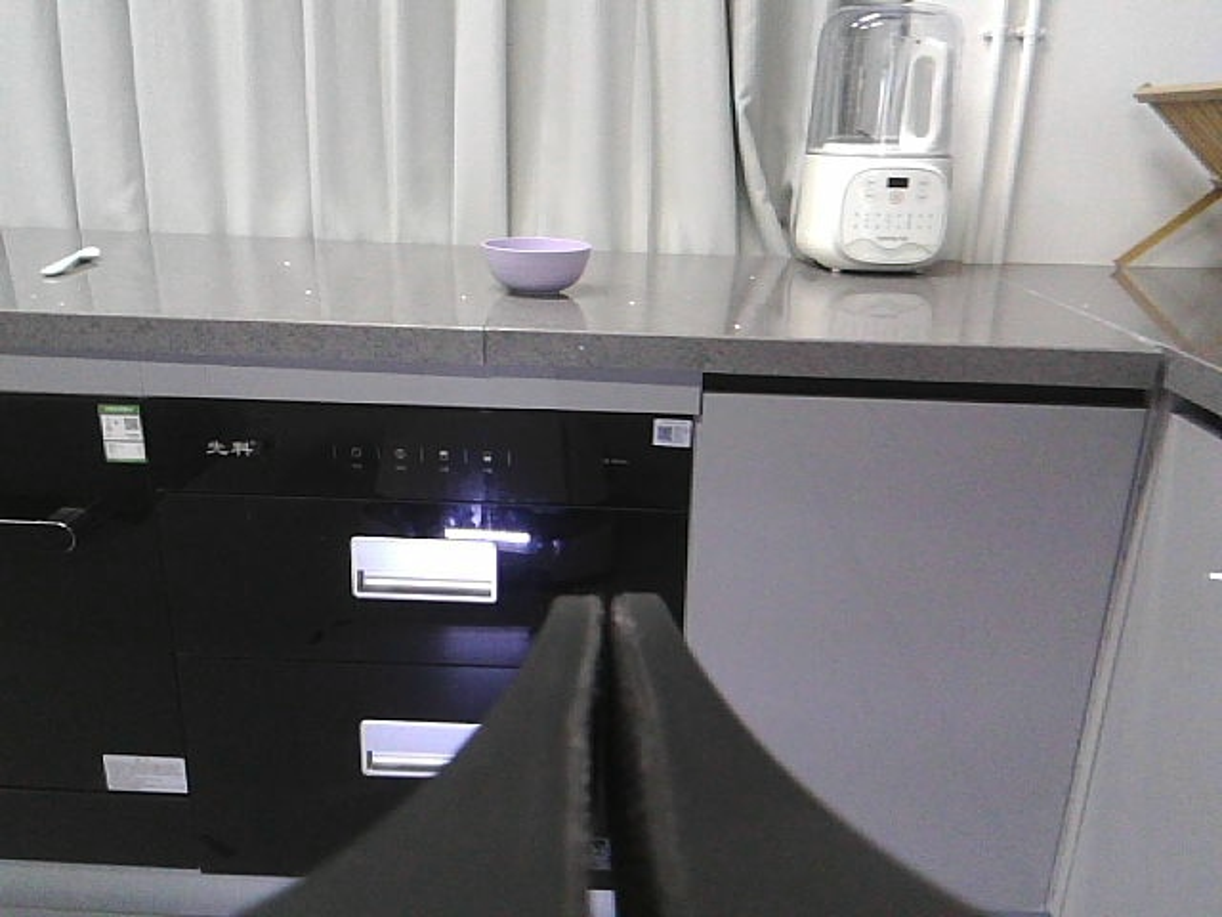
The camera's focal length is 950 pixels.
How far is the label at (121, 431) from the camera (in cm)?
105.0
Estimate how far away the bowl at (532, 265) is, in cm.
112.8
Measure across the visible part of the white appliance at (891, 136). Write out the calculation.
Physical size ≈ 21.9 cm
Endpoints: (809, 131), (948, 140)
Apparent size = √((948 - 809)² + (140 - 131)²) = 139 px
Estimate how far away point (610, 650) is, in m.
0.100
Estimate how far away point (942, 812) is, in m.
1.150
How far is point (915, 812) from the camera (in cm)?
115.1
